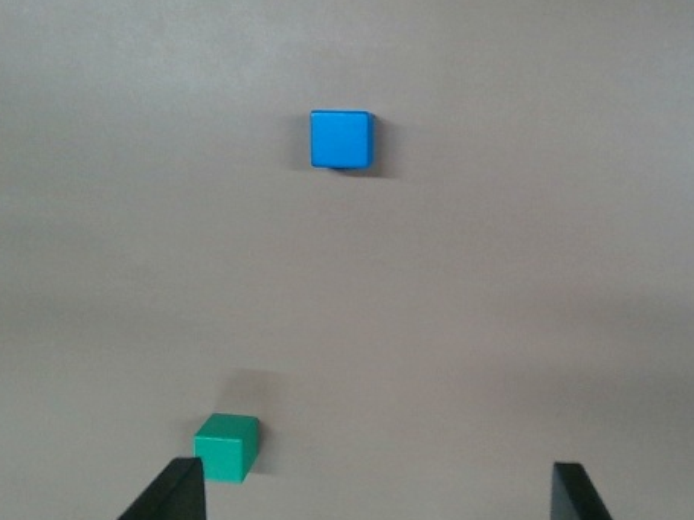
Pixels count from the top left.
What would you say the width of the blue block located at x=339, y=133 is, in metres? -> About 0.054 metres.
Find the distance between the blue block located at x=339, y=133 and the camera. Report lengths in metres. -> About 0.518 metres.
